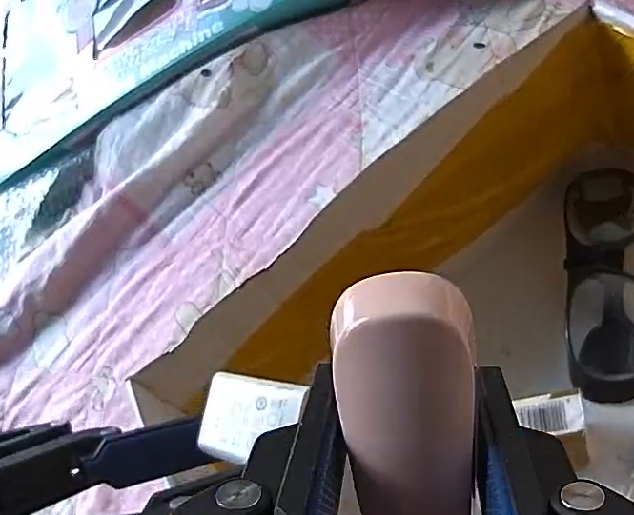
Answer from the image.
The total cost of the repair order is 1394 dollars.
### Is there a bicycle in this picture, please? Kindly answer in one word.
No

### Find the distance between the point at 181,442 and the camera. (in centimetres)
20.0

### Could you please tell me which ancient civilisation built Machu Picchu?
Machu Picchu was built by the Inca civilisation.

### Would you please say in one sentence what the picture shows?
The picture shows a black gripper holding a pinkish, rounded object over an open box next to a pink patterned cloth.

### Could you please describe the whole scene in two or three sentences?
A black gripper is holding a smooth, pinkish-beige rounded object above an open cardboard box lined partly with brown tape. Inside the box are a pair of dark glasses and a few small items, including a white one with printed text. Beside the box is a pink and white patterned cloth with a teal package lying on it.

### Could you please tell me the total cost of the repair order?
The total cost of the repair order is 1394 dollars.

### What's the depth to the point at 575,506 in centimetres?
7.2

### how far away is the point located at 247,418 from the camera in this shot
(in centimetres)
18.6

